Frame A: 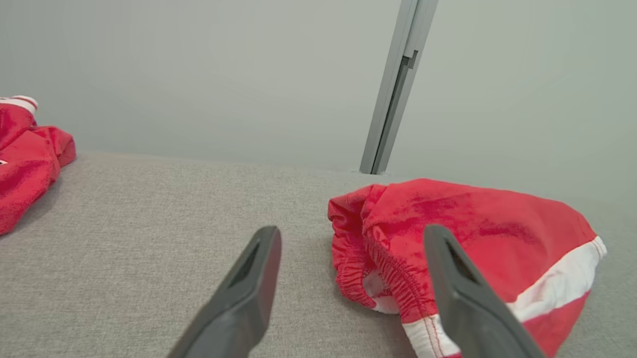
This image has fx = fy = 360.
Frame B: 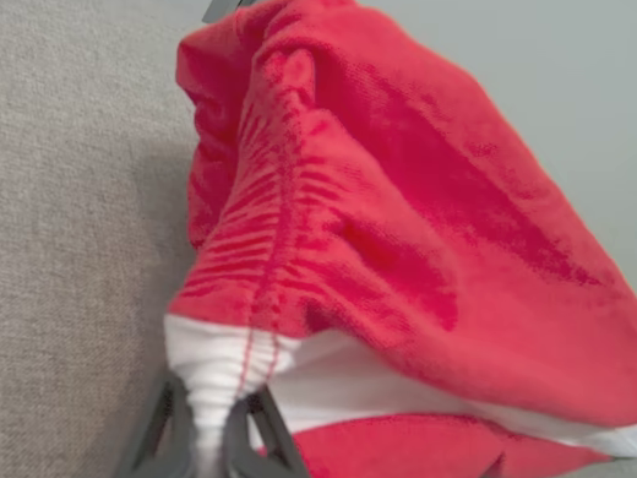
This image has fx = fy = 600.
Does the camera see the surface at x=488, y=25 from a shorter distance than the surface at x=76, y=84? no
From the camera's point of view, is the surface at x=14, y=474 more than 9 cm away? yes
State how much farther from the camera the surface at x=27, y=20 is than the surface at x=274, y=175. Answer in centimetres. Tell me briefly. Just about 11.3 cm.
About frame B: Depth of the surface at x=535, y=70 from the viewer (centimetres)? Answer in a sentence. That's 83.8 cm.
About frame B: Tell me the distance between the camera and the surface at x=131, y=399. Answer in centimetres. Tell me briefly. 14.3 cm, roughly.
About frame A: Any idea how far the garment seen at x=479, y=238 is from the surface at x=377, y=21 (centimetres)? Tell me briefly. Roughly 49.0 cm in a straight line.
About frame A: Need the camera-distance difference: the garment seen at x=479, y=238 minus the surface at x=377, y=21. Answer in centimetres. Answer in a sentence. My estimate is -37.3 cm.
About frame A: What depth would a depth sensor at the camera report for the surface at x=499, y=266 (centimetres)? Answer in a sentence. Its depth is about 24.0 cm.
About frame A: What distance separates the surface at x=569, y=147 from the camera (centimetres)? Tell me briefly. Close to 81.3 cm.
